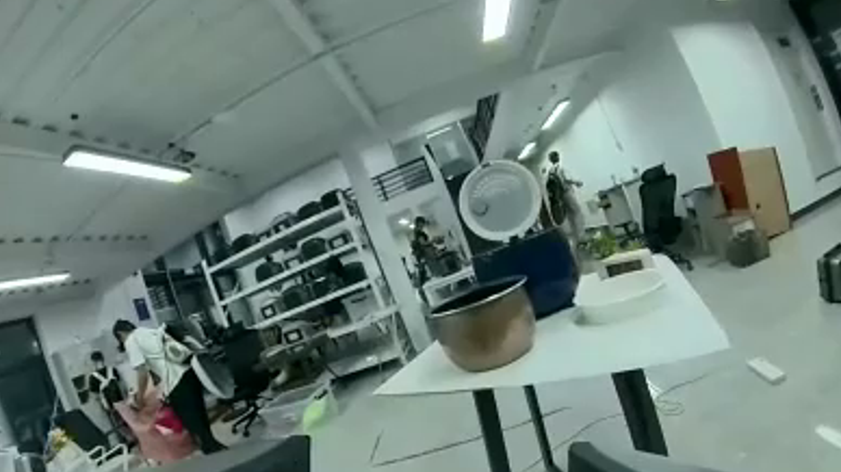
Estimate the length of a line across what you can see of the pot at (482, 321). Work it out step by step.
Real span ≈ 19.5 cm
Edges: (444, 348), (531, 304)
Span in the image = √((531 − 444)² + (348 − 304)²) = 97 px
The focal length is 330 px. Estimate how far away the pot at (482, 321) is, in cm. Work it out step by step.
Depth = focal length × real span / span in the image = 330 × 19.5 / 97 = 66.3 cm
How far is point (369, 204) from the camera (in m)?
3.815
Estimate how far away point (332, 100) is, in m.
3.079
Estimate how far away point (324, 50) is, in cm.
202.6
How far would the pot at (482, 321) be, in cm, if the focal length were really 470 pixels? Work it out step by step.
Depth = focal length × real span / span in the image = 470 × 19.5 / 97 = 94.5 cm
